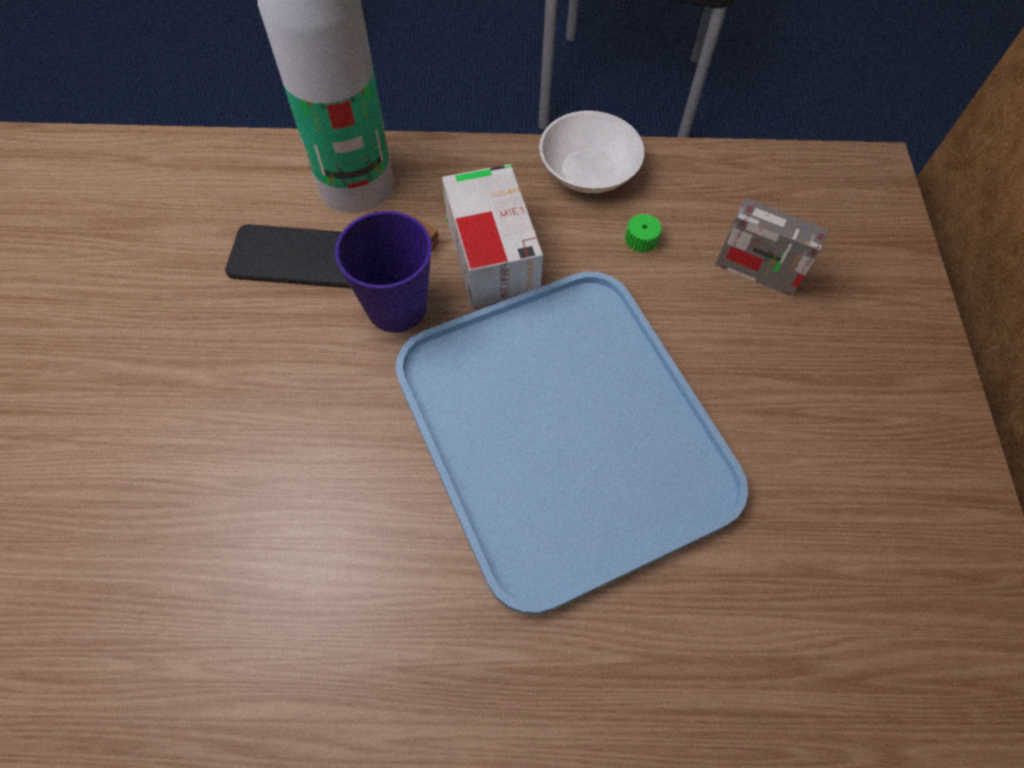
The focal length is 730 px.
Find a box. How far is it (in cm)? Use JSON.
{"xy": [492, 235], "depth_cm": 72.4}
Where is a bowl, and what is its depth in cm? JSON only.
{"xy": [591, 151], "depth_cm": 86.5}
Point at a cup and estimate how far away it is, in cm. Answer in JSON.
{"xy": [386, 262], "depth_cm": 74.7}
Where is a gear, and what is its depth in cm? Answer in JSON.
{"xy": [643, 233], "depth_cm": 78.7}
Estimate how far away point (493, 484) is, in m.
0.672
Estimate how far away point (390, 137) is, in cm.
87.7
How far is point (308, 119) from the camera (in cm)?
70.7
